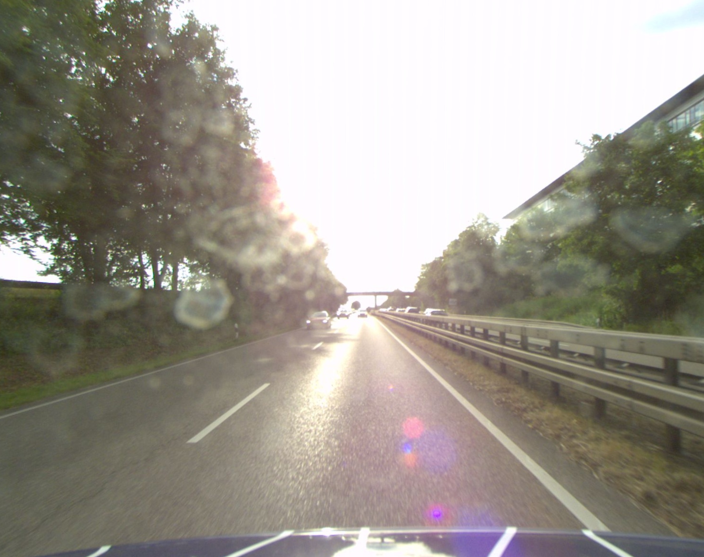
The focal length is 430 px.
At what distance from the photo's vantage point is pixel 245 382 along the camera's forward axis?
1003 cm

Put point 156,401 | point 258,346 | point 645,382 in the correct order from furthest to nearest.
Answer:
1. point 258,346
2. point 645,382
3. point 156,401

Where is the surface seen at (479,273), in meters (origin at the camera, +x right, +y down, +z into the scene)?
(17.04, -0.54, 57.10)

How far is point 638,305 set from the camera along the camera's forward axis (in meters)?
24.6

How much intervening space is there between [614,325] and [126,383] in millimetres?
27112

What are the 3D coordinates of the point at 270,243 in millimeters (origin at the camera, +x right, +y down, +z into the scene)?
(-6558, -2713, 35930)

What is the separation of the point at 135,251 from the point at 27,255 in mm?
8451

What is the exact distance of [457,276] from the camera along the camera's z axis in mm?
64660

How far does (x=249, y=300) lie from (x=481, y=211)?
35.5 m

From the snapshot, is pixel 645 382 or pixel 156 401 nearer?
pixel 156 401

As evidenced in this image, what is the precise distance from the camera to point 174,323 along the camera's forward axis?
23715mm

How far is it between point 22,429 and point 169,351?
1501 centimetres

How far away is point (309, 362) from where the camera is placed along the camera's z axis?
13469mm

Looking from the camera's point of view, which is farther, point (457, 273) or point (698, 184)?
point (457, 273)

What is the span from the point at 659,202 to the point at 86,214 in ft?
86.1

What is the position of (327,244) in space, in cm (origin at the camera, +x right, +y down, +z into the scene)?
(-285, -403, 5414)

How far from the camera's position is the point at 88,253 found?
56.2ft

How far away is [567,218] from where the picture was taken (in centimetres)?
2687

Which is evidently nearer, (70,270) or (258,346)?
(70,270)

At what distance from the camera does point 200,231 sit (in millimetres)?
21833

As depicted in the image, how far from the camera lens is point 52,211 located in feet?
42.6

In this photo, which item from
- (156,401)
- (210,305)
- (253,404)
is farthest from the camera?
(210,305)

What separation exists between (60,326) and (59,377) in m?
4.19
